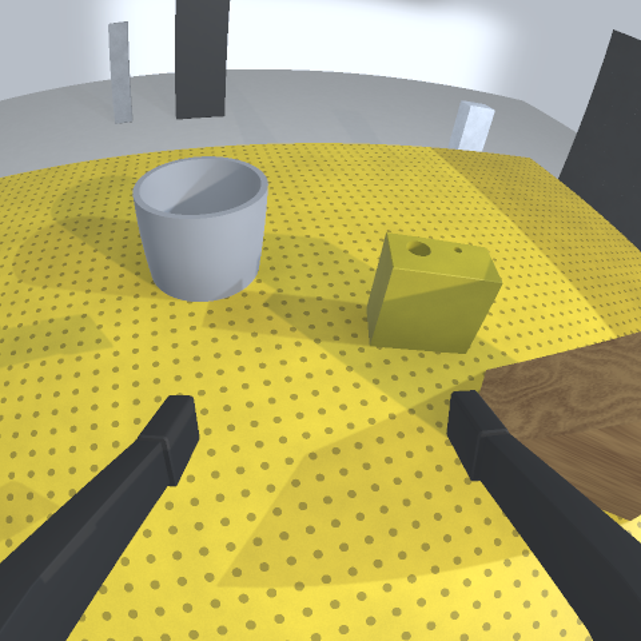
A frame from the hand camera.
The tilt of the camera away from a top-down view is 45 degrees.
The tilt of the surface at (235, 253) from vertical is 3 degrees.
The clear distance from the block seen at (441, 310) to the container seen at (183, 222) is 7.9 cm.
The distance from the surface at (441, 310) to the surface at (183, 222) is 15.8 cm.
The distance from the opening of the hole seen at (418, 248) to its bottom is 0.9 cm.
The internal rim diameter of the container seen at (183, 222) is 8.0 cm.
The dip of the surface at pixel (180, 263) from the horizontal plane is 87 degrees.
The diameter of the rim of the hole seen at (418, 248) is 1.5 cm.
